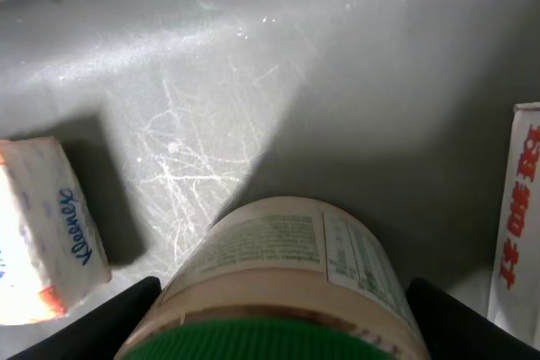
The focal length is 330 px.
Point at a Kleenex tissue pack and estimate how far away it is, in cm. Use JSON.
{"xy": [20, 230], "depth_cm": 8.7}
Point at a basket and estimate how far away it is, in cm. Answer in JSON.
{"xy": [411, 90], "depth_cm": 9.7}
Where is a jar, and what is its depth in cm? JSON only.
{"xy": [280, 249], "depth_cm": 7.2}
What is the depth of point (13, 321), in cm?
9.5
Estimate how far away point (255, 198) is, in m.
0.110
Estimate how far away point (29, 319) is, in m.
0.094
